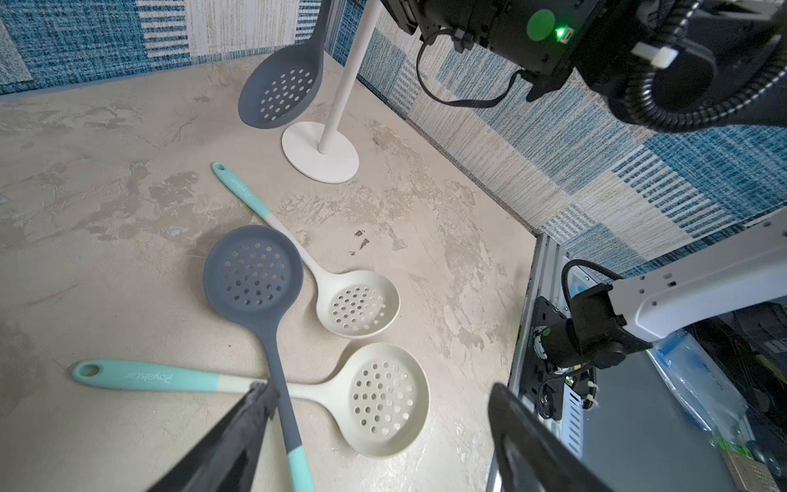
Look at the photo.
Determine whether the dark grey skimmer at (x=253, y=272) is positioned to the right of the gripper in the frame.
no

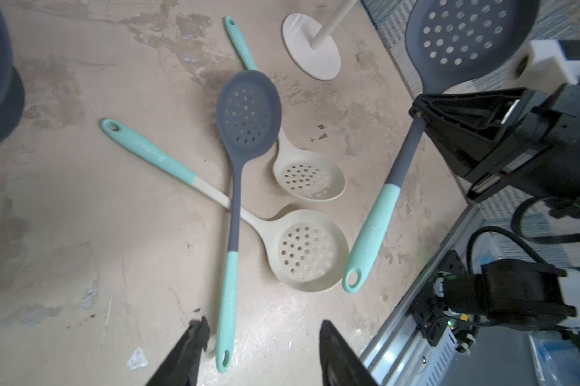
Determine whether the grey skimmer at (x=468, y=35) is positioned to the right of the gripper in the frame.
yes

